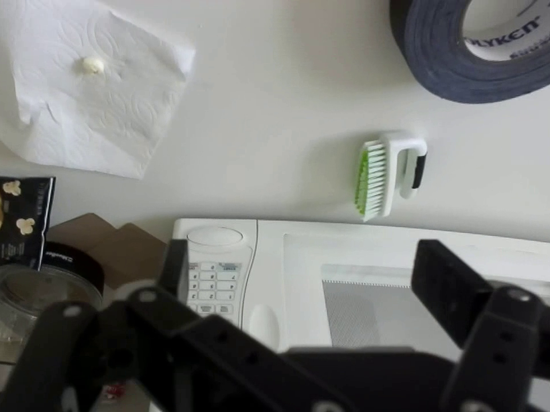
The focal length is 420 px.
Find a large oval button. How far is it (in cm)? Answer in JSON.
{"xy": [211, 235], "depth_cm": 48.4}
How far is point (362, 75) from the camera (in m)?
0.373
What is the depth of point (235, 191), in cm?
49.0
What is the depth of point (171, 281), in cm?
12.6
